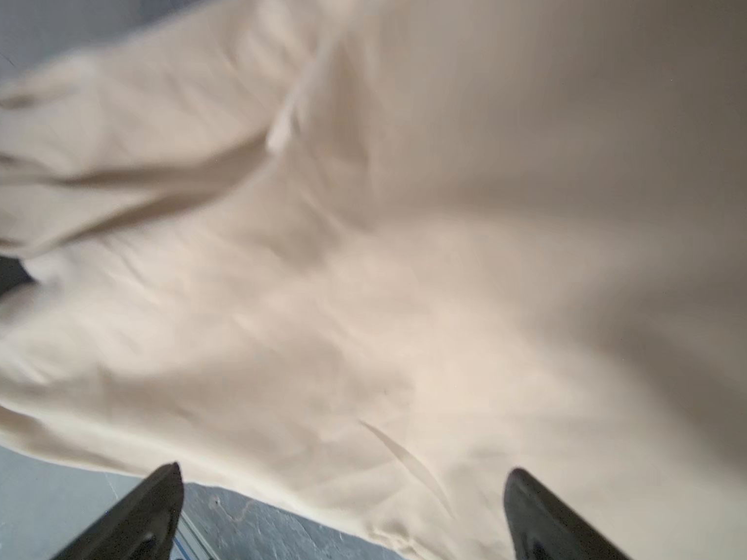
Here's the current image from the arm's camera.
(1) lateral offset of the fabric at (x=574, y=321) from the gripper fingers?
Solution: right 95 millimeters
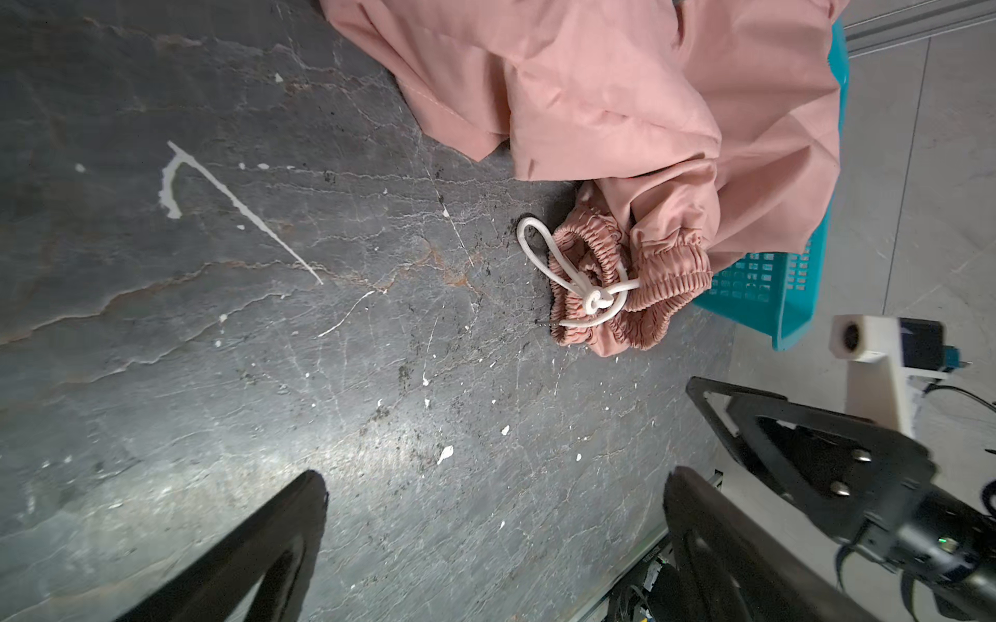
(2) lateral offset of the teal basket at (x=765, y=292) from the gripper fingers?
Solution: right 295 millimeters
